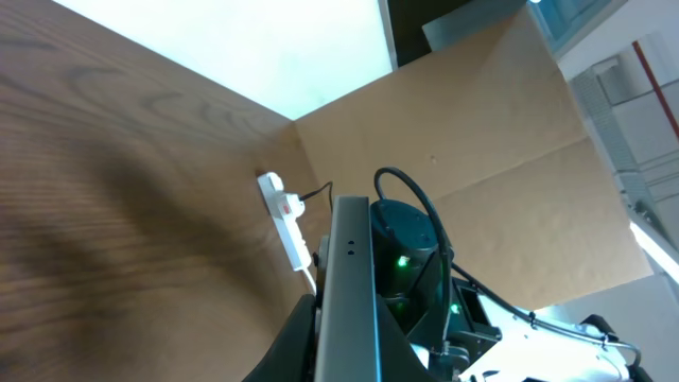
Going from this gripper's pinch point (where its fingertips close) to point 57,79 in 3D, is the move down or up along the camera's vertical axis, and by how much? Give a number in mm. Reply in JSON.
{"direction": "up", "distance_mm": 150}

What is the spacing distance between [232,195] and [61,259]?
12.57 inches

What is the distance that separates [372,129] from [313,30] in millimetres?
452

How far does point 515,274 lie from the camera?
96.9 cm

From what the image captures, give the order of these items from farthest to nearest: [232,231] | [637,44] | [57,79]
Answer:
[637,44] → [232,231] → [57,79]

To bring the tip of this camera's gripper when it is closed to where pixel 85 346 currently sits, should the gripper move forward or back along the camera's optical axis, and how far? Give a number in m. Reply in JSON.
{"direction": "forward", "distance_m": 0.179}

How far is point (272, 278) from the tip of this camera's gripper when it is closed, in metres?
0.54

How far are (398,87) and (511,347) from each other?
2.863 ft

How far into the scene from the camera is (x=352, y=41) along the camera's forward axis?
0.78 m

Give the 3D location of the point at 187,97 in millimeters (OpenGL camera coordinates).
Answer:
(-262, 159, -581)

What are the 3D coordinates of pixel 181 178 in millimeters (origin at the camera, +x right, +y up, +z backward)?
(-224, 17, -481)

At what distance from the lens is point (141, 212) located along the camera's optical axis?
1.265ft

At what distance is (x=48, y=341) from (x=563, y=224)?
1074mm

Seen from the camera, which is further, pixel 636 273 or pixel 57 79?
pixel 636 273

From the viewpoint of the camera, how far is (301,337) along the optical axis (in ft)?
0.23

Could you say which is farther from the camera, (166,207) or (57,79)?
(166,207)

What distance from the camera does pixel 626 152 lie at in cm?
265.2

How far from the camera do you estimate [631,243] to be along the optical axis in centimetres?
90.0

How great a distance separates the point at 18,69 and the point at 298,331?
1.331 ft

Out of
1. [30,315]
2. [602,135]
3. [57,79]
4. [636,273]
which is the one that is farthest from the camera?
[602,135]

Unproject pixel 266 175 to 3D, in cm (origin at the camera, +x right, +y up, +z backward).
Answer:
(-15.4, 3.2, -70.6)

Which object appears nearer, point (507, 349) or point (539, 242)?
point (507, 349)

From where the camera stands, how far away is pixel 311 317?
78 mm

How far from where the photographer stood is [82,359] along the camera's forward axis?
0.883ft

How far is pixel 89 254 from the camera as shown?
0.31 meters

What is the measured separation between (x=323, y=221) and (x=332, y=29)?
55.0 centimetres

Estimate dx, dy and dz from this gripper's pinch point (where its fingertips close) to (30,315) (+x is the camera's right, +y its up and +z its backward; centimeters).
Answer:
(-22.6, -5.7, -15.3)
